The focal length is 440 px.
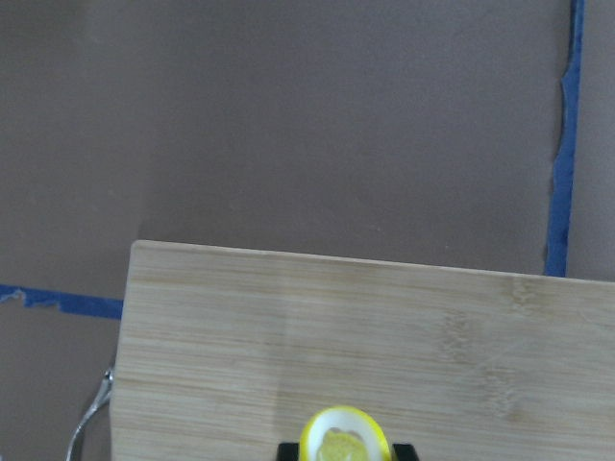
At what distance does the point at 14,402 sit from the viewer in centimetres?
23.3

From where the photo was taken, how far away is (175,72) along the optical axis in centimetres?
24.3

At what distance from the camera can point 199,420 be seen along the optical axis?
210mm

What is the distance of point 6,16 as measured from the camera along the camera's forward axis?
25.2 cm

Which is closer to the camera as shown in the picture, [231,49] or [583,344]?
[583,344]

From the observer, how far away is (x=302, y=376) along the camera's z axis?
20.9 cm

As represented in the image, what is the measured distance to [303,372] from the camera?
0.209 m

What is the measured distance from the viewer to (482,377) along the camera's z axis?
20.5 cm

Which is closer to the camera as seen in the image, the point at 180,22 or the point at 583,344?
the point at 583,344

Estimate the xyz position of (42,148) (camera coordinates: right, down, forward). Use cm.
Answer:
(-14.6, -4.4, 24.4)

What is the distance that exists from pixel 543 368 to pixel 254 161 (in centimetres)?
17.2

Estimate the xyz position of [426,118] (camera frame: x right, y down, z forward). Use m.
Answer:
(0.061, -0.058, 0.232)

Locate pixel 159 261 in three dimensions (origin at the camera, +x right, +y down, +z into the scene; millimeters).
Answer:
(-73, 16, 219)

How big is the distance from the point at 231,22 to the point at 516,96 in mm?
157

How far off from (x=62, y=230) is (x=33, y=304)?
0.140 feet

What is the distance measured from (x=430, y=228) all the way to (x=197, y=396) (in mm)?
141

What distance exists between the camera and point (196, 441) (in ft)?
0.686

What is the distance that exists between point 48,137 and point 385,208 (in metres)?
0.188

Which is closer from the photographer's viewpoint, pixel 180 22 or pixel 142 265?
pixel 142 265

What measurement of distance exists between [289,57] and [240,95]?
0.110ft

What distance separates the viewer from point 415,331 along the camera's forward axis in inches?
8.20
